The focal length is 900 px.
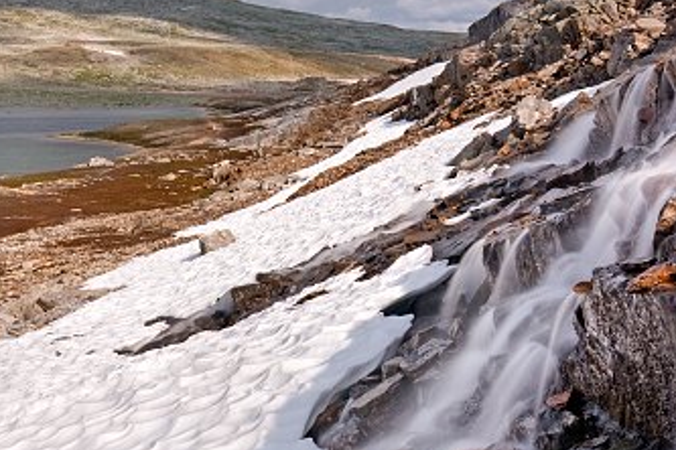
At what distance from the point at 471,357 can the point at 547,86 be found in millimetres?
19953

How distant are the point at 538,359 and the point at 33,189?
4499 cm

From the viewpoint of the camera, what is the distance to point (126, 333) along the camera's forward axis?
15883 millimetres

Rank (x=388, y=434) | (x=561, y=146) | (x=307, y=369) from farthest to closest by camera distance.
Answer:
(x=561, y=146) > (x=307, y=369) > (x=388, y=434)

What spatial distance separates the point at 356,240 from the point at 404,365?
6765mm

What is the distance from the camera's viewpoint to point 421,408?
928cm

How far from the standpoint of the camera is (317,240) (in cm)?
1920

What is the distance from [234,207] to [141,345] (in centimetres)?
1958

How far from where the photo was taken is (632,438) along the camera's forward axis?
715 centimetres

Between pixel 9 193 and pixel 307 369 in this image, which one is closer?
pixel 307 369

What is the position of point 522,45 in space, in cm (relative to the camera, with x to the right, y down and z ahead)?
(720, -715, 3681)

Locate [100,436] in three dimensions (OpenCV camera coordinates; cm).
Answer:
(-293, 262, 1094)

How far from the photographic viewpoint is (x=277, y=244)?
20.2 m

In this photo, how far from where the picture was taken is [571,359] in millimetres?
8075

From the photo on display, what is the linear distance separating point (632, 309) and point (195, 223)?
2706 cm

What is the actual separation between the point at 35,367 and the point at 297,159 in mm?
29122

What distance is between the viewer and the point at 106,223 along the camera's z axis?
3798 cm

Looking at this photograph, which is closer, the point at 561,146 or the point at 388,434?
the point at 388,434

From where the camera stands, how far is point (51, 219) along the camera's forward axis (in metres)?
40.0

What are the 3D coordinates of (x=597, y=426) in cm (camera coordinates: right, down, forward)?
(200, 157, 755)

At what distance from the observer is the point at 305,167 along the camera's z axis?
129ft

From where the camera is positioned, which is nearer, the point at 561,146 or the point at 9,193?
the point at 561,146

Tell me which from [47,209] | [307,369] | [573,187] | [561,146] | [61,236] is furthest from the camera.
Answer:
[47,209]
